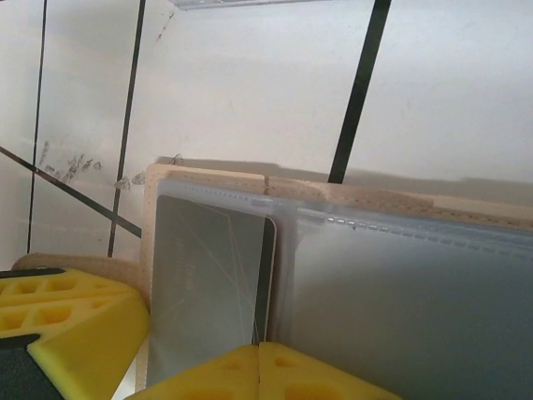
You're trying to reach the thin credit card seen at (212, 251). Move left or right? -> Left.
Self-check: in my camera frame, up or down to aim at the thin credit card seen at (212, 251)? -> In the picture, up.
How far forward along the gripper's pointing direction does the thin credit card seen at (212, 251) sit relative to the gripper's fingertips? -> 26mm or so.
